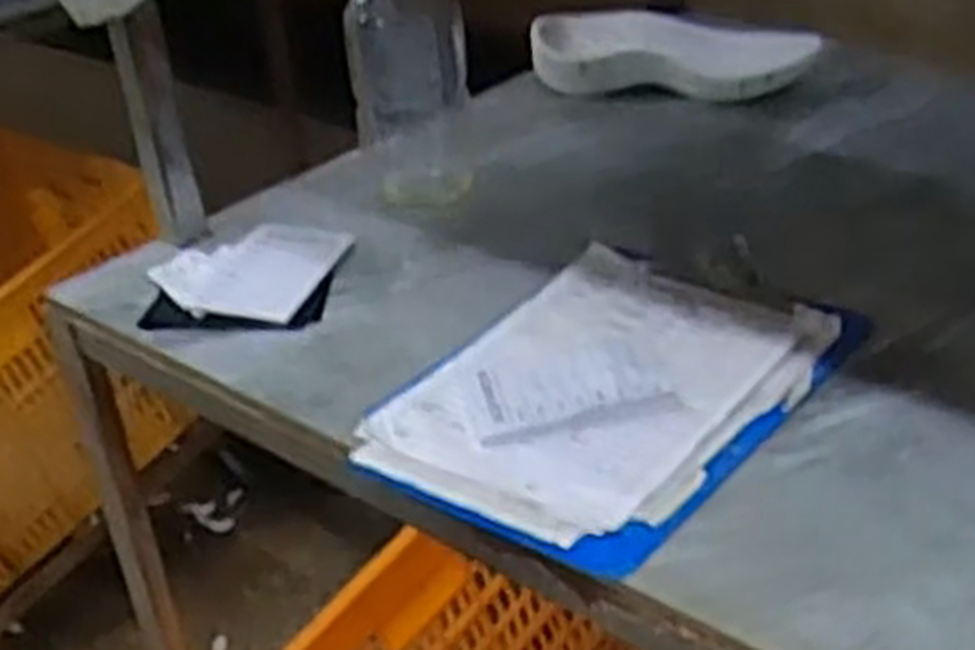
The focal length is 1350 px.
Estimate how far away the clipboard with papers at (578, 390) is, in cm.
87.0
